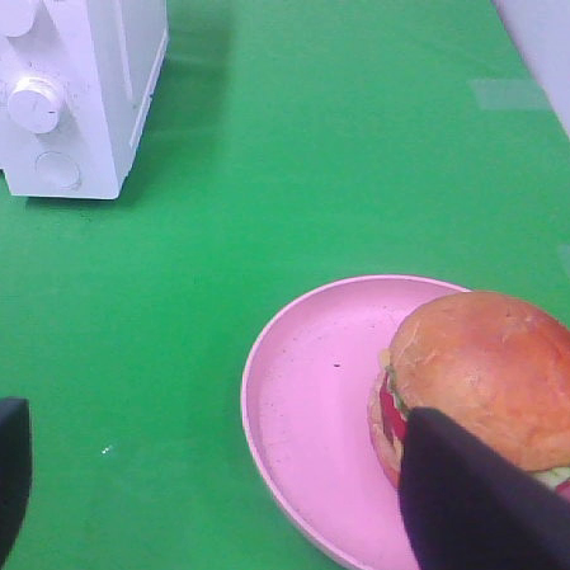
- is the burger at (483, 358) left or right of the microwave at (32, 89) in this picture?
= right
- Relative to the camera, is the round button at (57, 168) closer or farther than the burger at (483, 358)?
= farther
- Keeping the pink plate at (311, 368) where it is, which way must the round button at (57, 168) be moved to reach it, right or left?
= right
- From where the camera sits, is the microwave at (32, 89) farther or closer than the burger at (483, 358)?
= farther
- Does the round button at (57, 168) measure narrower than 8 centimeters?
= yes
